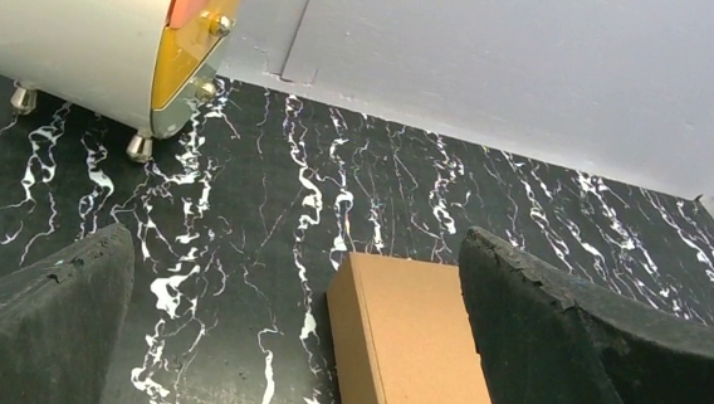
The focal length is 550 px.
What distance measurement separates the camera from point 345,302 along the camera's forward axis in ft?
1.529

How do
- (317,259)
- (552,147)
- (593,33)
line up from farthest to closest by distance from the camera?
(552,147)
(593,33)
(317,259)

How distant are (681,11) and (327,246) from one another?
57.9 cm

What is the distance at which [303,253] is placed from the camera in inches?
21.20

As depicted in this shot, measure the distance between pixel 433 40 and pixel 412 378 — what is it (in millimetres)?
474

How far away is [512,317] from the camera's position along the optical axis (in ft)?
0.386

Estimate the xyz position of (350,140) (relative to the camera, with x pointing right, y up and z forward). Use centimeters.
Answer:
(-1.0, 8.0, 70.3)

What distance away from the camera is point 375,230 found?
1.982ft

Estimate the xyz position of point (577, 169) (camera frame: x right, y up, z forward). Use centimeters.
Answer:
(34.5, 5.3, 89.1)

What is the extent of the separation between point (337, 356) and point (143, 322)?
0.527 ft

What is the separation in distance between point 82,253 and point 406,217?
1.770ft

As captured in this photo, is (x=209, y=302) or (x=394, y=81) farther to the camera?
(x=394, y=81)

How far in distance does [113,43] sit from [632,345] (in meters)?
0.430

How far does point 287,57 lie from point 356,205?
0.791 ft

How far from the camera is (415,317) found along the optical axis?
0.454 metres

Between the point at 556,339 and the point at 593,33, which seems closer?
the point at 556,339

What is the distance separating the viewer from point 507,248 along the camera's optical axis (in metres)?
0.128

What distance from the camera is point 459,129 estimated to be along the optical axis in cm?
82.4

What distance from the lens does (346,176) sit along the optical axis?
2.129 feet

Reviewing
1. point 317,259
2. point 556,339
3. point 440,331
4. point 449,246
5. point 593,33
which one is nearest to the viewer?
point 556,339

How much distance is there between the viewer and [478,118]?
0.828 metres

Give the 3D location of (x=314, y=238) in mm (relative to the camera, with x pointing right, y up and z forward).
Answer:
(-44, -37, 560)

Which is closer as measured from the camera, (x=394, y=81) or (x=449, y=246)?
(x=449, y=246)
